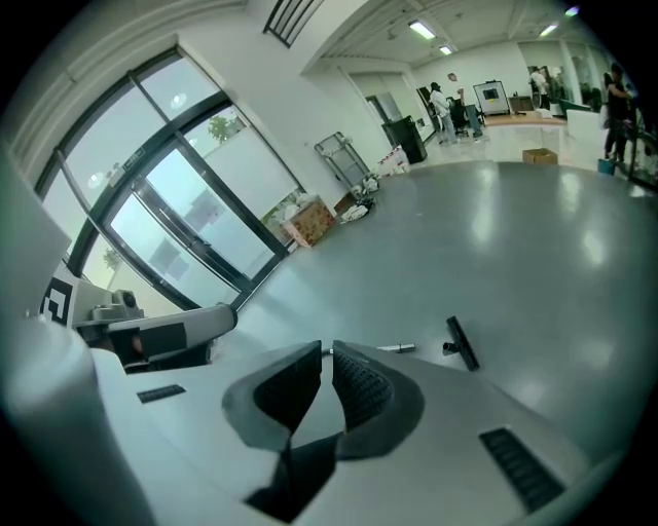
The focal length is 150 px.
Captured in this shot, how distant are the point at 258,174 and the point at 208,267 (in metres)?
1.52

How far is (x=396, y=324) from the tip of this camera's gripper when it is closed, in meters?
0.85

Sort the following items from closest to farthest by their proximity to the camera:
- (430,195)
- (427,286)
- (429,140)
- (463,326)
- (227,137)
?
(463,326) < (427,286) < (430,195) < (227,137) < (429,140)

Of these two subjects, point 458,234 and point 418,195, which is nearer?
point 458,234

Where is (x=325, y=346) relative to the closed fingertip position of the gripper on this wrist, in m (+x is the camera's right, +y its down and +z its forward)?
(-0.016, 0.482, 0.856)

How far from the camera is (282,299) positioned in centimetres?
166.0

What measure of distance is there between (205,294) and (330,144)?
2960 mm

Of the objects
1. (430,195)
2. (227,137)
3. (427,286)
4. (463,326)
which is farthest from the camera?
(227,137)

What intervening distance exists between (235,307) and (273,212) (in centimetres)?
158.1

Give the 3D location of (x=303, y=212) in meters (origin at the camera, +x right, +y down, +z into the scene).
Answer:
(-0.333, -0.718, 1.994)

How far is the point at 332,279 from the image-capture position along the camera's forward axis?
1.41m

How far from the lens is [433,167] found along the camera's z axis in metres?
1.81

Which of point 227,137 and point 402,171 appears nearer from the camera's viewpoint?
point 227,137

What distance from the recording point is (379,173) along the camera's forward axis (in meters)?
2.70

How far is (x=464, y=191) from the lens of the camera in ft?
3.75

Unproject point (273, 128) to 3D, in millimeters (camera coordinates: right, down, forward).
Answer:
(-757, -1898, 1673)

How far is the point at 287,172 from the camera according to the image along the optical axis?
7.175 ft

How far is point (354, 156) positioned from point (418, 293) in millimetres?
2489

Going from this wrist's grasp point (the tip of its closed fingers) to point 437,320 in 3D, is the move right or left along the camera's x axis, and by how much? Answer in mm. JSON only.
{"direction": "right", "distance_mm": 566}

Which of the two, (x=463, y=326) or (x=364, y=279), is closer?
(x=463, y=326)

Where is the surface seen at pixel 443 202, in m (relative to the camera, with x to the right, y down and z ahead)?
(1.090, -0.601, 1.223)

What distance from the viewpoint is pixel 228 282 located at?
202.5 cm

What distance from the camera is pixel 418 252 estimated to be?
104.6 centimetres

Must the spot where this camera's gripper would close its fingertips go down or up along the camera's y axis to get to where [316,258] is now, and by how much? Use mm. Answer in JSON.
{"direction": "up", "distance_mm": 145}

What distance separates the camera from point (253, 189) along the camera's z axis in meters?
1.99

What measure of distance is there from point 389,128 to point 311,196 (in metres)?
2.79

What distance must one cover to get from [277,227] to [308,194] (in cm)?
70.6
